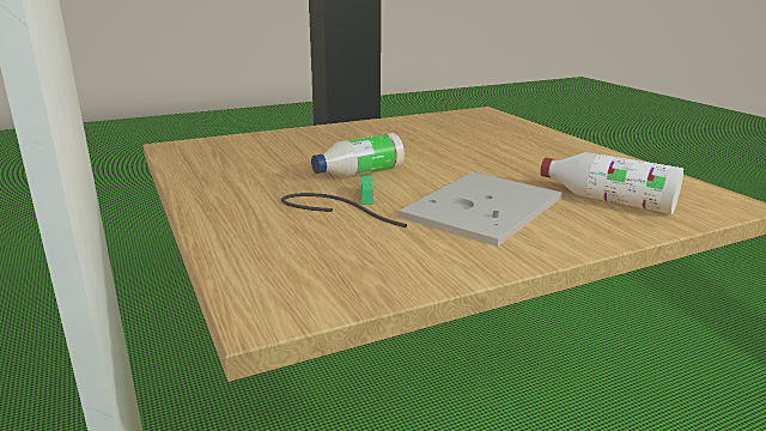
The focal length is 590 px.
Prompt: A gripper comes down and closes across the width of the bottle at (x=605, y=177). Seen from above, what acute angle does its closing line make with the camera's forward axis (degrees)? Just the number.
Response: 34

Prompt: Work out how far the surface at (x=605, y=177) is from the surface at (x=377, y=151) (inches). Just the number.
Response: 14

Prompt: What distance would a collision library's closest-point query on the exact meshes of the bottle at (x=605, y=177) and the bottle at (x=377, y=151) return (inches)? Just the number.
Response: 9

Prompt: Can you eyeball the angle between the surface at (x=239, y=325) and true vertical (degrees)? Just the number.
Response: 90

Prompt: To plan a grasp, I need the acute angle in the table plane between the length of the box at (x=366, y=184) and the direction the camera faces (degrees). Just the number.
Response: 3

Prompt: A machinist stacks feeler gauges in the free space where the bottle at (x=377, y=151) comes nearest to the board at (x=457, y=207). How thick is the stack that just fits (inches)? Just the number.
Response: 4

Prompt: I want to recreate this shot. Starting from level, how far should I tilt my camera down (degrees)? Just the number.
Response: 23

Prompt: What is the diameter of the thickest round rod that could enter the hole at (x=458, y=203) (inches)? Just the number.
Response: 2

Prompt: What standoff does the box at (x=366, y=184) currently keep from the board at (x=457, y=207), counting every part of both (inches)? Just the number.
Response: 2

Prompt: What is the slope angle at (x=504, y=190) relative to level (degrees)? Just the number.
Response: 0

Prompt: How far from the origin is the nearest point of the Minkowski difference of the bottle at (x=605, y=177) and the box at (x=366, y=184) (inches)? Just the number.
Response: 10

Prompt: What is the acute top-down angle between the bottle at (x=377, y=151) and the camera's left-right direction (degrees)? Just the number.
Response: 33

